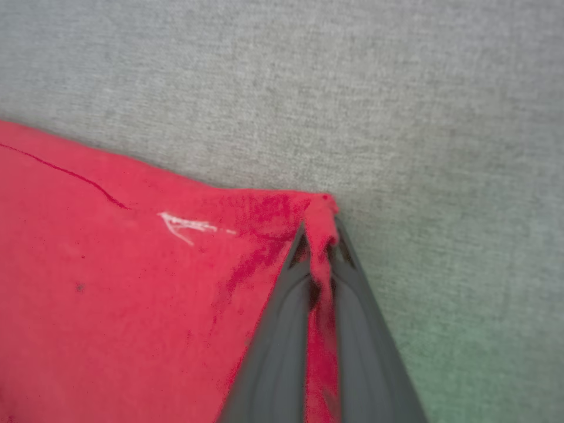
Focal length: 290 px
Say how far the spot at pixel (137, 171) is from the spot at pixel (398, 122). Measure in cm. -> 9.6
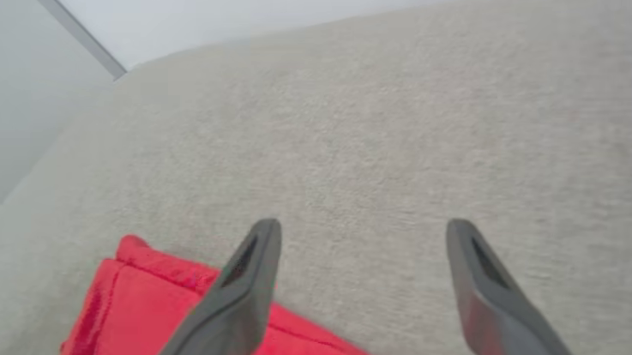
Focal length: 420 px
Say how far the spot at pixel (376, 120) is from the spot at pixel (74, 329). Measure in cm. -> 22.8
